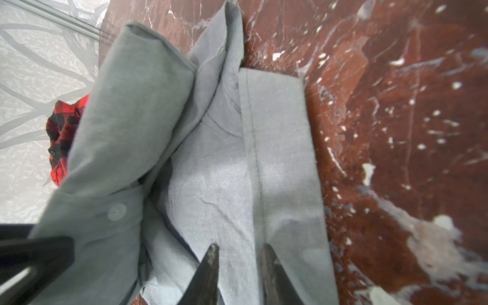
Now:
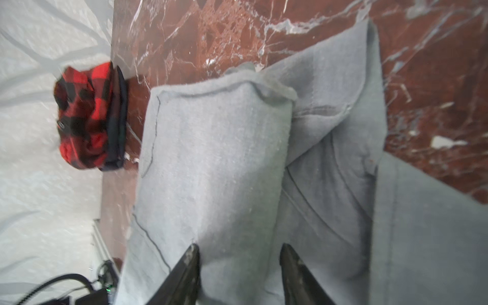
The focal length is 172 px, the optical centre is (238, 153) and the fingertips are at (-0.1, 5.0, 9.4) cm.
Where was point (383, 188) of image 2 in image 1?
[241, 86]
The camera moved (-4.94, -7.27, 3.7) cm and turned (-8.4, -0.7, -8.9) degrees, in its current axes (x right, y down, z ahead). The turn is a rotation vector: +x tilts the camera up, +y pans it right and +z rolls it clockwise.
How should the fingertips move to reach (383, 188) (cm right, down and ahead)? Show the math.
In image 1: (241, 86)
Lens distortion: small
Without the rotation = (241, 86) rotated by (8.4, 0.7, 8.9) degrees = (257, 57)
Disparity in y = 57 − 188 = -131 px
Pixels from centre = 57 − 153 = -96 px
Depth = (focal length × move down − pixels from centre × move ahead) / disparity = (172 × (-7.27) − (-96) × 3.7) / (-131) = (-1250.44 − (-355.2)) / (-131) = -895.24 / (-131) = 6.8 cm
Right of the camera = (x − centre x) × depth / focal length = (383 − 238) × 6.8 / 172 = 5.7 cm
Down from the camera = (y − centre y) × depth / focal length = (188 − 153) × 6.8 / 172 = 1.4 cm
Offset = (right, down, depth) − fingertips = (5.7, 1.4, 6.8) − (-0.1, 5.0, 9.4) = (5.8, -3.6, -2.6) cm
Between the fingers? no
